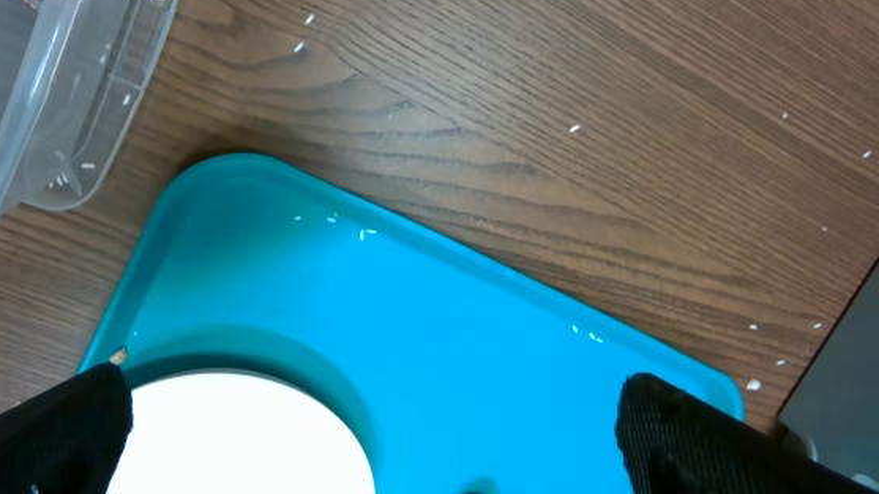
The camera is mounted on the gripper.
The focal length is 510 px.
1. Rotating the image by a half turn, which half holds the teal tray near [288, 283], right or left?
Right
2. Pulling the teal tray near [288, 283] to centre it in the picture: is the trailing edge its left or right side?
Left
